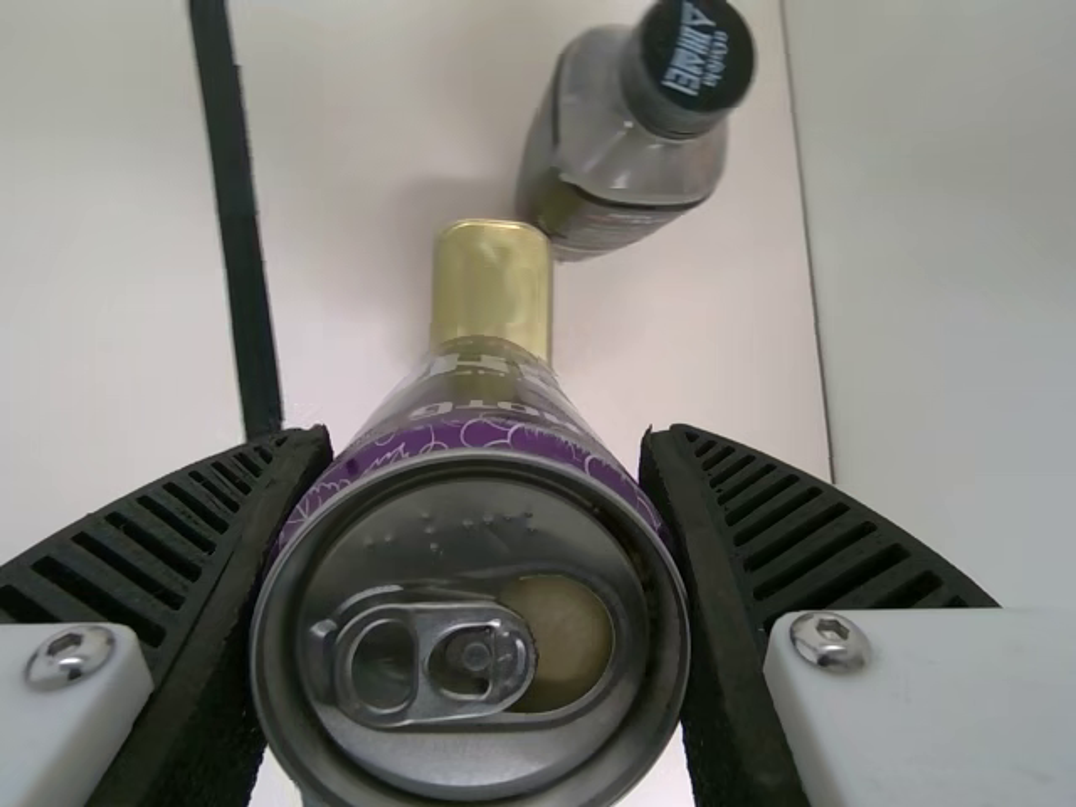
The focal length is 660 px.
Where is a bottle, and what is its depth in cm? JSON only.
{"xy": [629, 133], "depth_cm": 22.1}
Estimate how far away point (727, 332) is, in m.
0.377
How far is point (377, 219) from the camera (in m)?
0.339
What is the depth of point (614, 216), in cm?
25.6
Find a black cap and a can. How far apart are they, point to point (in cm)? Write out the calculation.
Black cap: pixel (690, 54), depth ≈ 19.6 cm
Can: pixel (468, 634), depth ≈ 7.9 cm
Difference in the image plane ≈ 14.2 cm
Depth difference = 19.6 − 7.9 = 11.7 cm
Straight-line distance = √(difference in the image plane² + depth difference²) = √(14.2² + 11.7²) = 18.4 cm
